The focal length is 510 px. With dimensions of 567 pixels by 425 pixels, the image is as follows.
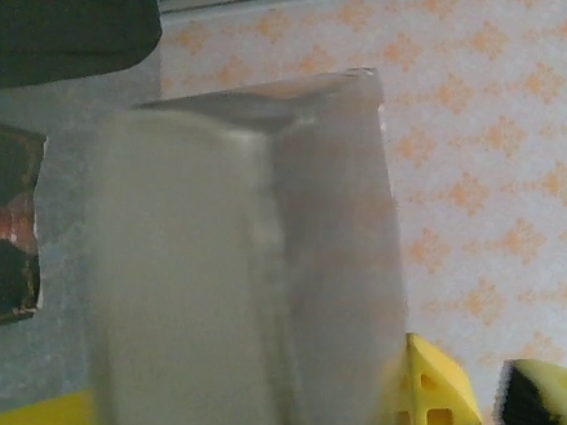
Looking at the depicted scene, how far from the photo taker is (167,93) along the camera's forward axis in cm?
76.2

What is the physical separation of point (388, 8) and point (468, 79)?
0.513 ft

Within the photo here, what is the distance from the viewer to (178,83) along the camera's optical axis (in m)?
0.762

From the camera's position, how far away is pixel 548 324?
24.09 inches

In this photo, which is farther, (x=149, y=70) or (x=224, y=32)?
(x=224, y=32)

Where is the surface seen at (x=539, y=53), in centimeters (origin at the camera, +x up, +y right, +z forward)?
(21.8, 35.1, 66.3)

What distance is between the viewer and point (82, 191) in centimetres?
50.9

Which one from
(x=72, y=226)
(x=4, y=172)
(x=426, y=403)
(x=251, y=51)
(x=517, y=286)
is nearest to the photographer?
(x=426, y=403)

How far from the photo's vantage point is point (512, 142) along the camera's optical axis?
2.142 ft

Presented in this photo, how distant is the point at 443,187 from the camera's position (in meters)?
0.661

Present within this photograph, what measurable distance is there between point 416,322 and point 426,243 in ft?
0.335

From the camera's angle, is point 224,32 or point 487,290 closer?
point 487,290

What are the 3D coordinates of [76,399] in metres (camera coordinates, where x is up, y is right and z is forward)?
(-0.029, -0.032, 0.083)

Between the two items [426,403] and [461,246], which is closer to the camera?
[426,403]

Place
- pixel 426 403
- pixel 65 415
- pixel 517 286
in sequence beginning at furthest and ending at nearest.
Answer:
1. pixel 517 286
2. pixel 426 403
3. pixel 65 415

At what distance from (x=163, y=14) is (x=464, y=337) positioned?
630mm

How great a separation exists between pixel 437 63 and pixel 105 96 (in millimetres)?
433

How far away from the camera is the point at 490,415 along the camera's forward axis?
60.9 centimetres

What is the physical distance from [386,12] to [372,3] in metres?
0.025

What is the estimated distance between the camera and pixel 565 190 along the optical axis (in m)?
0.630

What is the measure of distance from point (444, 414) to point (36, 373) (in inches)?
14.00

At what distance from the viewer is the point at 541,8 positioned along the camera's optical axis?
26.41 inches

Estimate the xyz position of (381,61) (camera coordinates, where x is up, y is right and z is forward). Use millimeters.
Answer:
(214, 139, 704)
